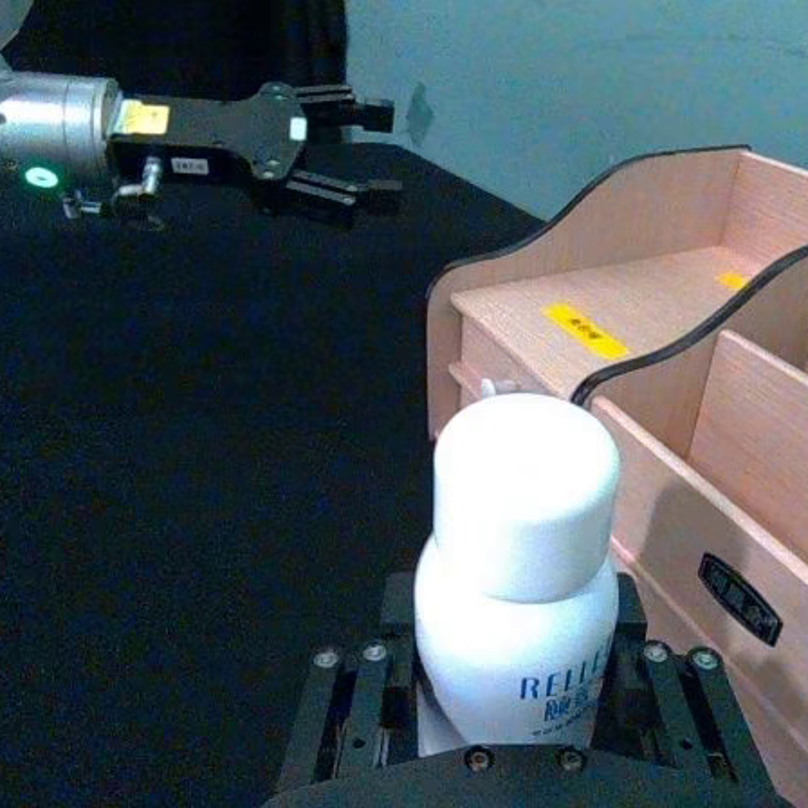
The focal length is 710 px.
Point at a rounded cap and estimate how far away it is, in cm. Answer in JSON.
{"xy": [523, 460], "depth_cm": 12.2}
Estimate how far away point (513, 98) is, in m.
0.671
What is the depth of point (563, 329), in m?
0.309
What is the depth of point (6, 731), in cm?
22.9
